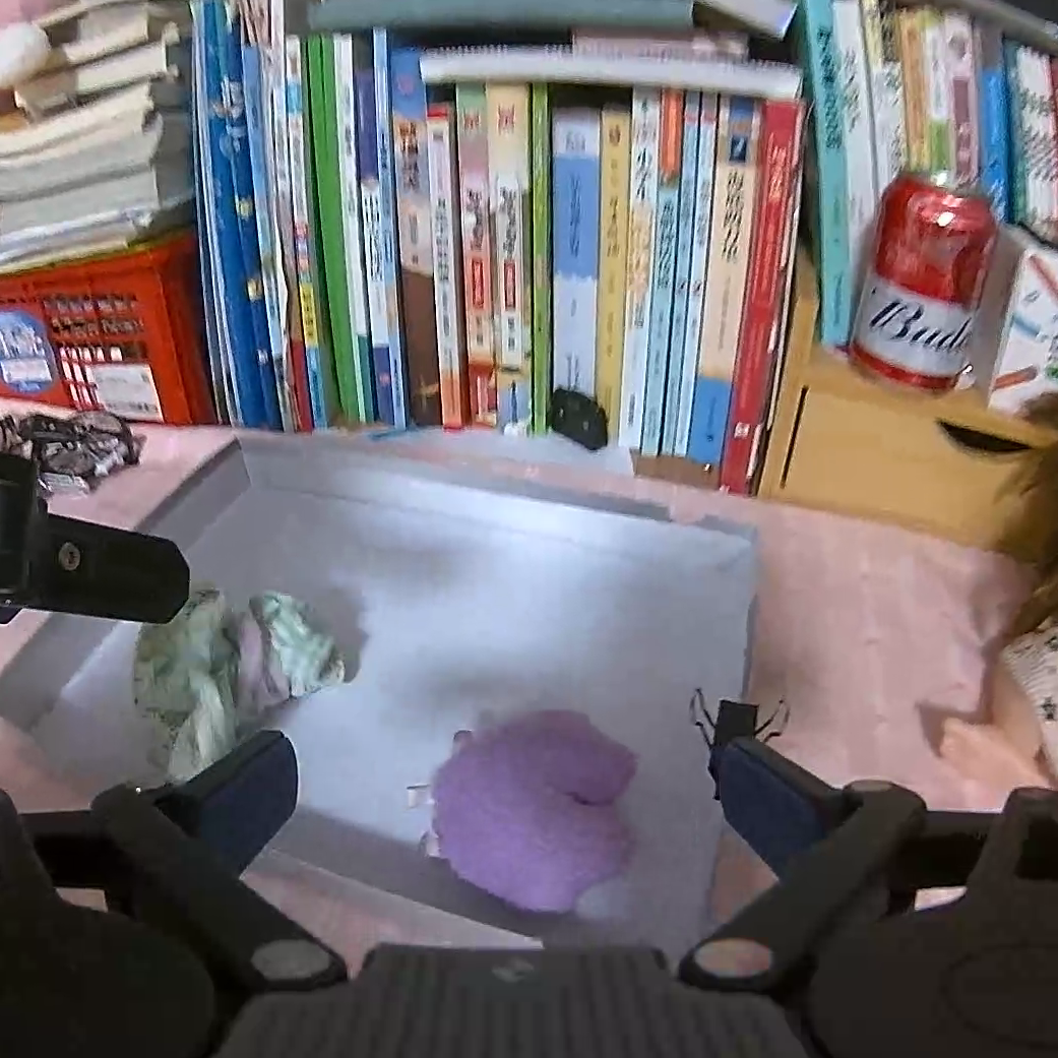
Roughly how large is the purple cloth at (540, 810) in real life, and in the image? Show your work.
Real span ≈ 6.4 cm
Edges: (433, 804), (620, 816)
Span in pixels = √((620 - 433)² + (816 - 804)²) = 187 px
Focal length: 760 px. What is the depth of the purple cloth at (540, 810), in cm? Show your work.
Distance from the camera = focal length · real span / span in pixels = 760 · 6.4 / 187 = 26.0 cm
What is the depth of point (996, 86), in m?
0.298
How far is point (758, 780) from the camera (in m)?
0.116
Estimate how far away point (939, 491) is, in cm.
39.4
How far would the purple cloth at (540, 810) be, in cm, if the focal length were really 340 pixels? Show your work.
Distance from the camera = focal length · real span / span in pixels = 340 · 6.4 / 187 = 11.6 cm
